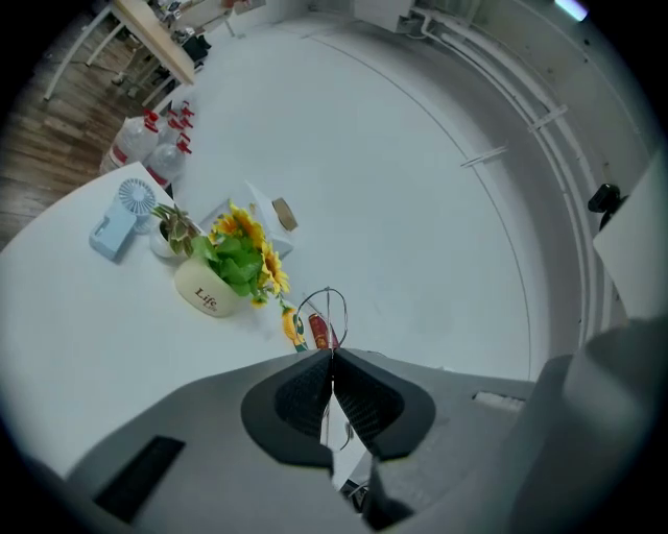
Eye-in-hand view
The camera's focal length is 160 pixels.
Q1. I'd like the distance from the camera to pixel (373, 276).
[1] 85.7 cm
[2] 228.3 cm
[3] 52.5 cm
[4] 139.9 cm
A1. 1

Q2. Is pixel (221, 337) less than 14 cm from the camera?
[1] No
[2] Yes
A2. 1

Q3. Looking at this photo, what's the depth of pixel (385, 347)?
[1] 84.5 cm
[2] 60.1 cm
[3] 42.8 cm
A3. 1

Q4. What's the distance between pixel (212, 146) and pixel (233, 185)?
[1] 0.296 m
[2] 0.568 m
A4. 2

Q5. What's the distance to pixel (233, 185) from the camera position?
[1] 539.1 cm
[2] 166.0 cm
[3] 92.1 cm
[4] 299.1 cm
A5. 3

